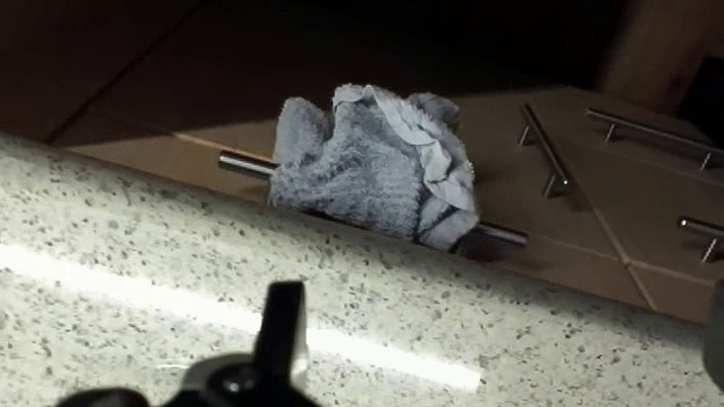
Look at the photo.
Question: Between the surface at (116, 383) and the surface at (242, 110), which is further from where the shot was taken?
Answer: The surface at (242, 110).

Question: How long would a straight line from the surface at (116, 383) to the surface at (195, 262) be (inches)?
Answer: About 3.8 inches.

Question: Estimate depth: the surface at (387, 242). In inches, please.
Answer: About 16.1 inches.

